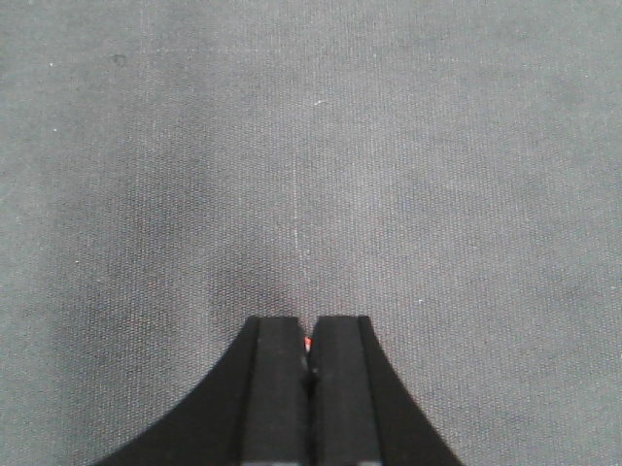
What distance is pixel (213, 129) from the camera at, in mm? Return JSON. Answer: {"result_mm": 306}
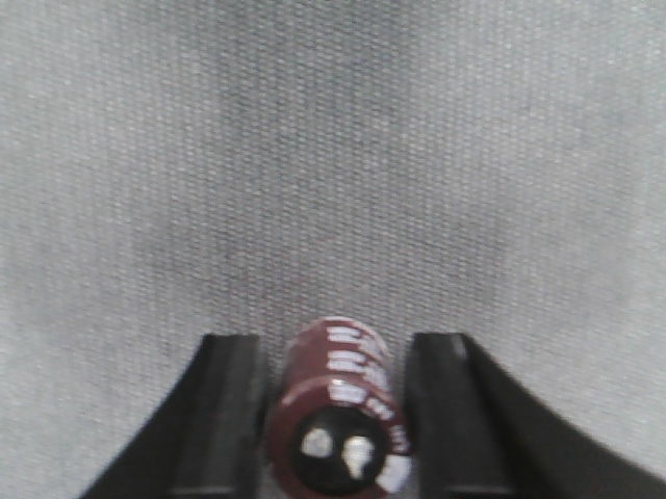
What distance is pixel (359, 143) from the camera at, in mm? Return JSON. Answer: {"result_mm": 125}
